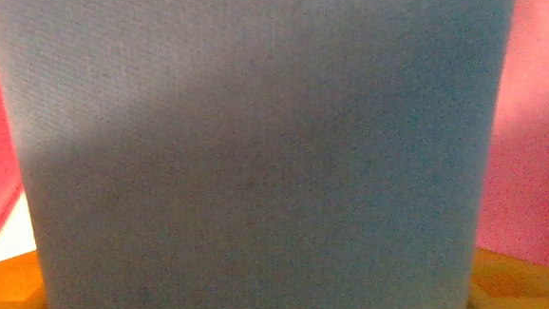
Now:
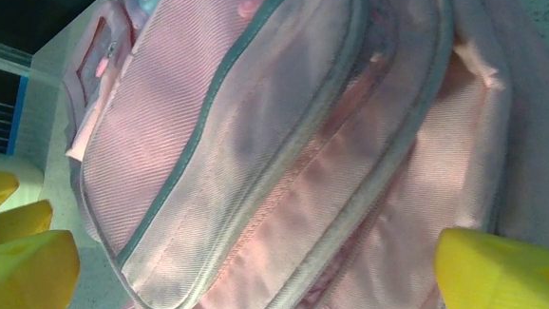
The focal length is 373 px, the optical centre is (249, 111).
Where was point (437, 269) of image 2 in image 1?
moved
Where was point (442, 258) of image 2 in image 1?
moved
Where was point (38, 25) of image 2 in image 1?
out of view
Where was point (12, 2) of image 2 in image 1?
out of view
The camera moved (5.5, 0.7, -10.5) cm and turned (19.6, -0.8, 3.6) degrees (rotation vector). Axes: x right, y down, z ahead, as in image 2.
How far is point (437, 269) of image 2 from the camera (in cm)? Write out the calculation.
Match in image 1: it moved, so can't triangulate
Depth by eye ~ 9.3 cm
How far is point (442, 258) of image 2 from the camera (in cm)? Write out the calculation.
Match in image 1: it moved, so can't triangulate
Depth by eye ~ 9.1 cm
